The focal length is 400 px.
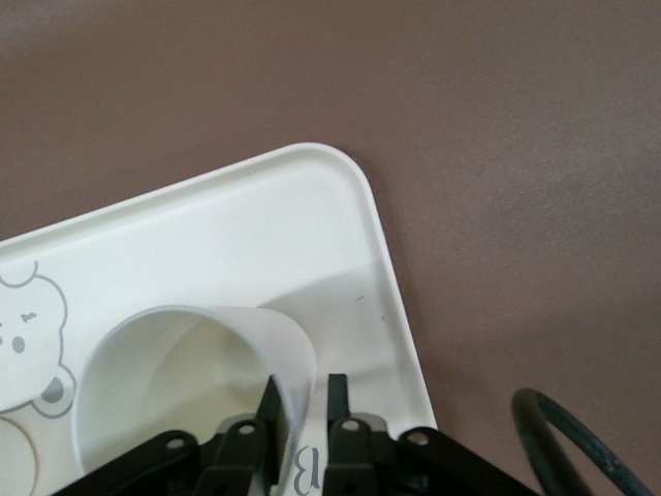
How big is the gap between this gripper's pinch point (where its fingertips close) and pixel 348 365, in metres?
0.035

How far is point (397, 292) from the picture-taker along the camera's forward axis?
7.42 inches

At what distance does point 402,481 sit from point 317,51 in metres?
0.196

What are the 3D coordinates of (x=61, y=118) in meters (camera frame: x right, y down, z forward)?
(-0.158, -0.076, 0.230)

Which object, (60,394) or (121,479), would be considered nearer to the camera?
(121,479)

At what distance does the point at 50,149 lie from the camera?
0.231m

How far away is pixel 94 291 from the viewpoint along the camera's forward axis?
221 mm

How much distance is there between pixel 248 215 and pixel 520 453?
6.86 inches

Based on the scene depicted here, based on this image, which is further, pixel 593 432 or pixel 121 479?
pixel 593 432

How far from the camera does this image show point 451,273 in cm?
19.3

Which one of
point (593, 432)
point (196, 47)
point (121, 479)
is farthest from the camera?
point (196, 47)

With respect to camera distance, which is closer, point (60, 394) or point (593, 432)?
point (593, 432)

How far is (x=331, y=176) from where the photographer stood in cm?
19.6

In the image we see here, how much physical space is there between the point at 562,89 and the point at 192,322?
0.205 metres

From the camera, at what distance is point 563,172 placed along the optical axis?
0.187m

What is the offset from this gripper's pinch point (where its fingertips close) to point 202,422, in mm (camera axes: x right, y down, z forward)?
(-50, 21, 23)

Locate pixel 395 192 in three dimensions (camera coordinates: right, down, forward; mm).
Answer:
(31, -28, 199)

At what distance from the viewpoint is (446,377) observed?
0.631 feet

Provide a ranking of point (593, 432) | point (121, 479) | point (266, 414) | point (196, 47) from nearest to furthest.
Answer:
point (121, 479)
point (266, 414)
point (593, 432)
point (196, 47)

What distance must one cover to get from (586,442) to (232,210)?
19.9 cm

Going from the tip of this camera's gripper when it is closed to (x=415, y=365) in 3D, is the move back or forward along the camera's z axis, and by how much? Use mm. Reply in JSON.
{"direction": "forward", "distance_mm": 23}

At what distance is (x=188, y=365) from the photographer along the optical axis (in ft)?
0.614

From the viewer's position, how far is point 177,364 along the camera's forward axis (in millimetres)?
182

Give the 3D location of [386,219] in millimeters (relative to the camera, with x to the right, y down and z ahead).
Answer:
(27, -15, 199)

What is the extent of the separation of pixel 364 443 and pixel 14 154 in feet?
0.843

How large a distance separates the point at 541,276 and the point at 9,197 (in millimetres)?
295

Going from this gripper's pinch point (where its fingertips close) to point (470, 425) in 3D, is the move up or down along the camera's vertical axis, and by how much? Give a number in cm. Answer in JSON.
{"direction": "down", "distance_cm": 2.4}
